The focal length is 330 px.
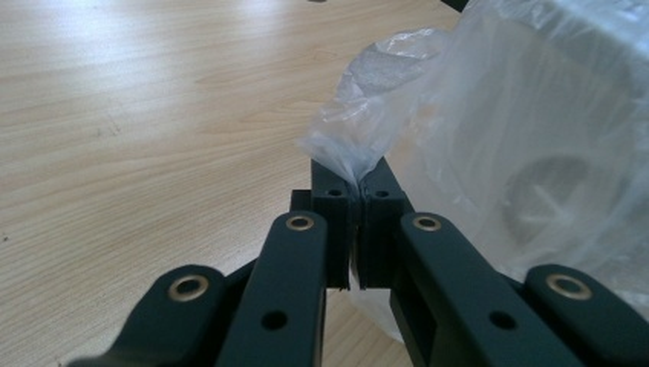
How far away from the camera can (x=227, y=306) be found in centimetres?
6.2

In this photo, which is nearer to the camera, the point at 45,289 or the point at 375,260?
the point at 375,260

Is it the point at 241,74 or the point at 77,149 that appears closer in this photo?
the point at 77,149

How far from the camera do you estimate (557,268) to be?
64mm

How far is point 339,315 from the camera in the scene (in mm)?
175

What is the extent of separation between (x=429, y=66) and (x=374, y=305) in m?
0.12

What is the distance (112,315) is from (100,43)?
0.750ft

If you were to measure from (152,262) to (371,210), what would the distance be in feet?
0.44

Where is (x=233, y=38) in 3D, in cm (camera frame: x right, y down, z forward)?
(-8.9, -14.2, 32.4)

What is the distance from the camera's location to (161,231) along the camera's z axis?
0.592 ft

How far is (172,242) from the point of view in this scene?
0.584ft

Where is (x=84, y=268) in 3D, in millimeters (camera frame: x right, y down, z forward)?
(-116, 41, 159)

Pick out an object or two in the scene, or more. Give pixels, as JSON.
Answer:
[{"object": "clear liner", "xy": [360, 130]}]

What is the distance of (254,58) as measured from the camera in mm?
310

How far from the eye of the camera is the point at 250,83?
0.934ft

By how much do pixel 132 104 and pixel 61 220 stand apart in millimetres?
99

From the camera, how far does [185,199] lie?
197 millimetres

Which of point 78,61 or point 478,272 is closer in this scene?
point 478,272
